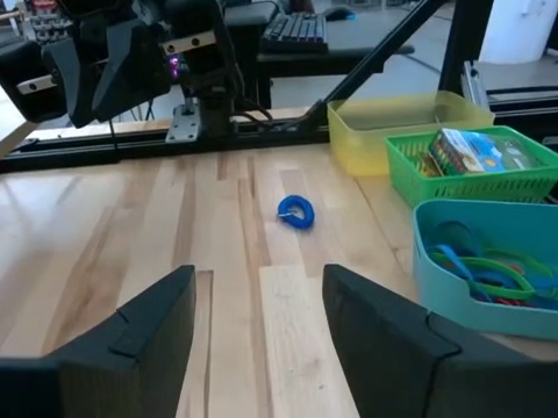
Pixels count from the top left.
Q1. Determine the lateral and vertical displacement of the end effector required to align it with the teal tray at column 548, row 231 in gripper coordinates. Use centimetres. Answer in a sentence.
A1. The alignment correction needed for the teal tray at column 548, row 231 in gripper coordinates is 25.3 centimetres to the right and 6.4 centimetres down.

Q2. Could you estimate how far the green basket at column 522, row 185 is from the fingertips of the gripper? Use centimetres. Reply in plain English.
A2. Straight-line range from the fingertips to the green basket at column 522, row 185: 38.2 centimetres.

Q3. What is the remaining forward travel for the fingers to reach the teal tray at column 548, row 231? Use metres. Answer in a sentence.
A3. The remaining forward travel before the fingers are even with the teal tray at column 548, row 231 is 0.188 metres.

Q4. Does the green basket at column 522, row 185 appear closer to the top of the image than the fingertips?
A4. Yes.

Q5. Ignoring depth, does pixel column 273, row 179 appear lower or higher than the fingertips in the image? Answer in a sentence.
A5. In the image, pixel column 273, row 179 appears higher than the fingertips.

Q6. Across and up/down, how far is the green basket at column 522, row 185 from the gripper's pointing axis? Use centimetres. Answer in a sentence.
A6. To line the gripper up with the green basket at column 522, row 185 in its own frame, it should move 27.8 centimetres to the right and 4.4 centimetres down.

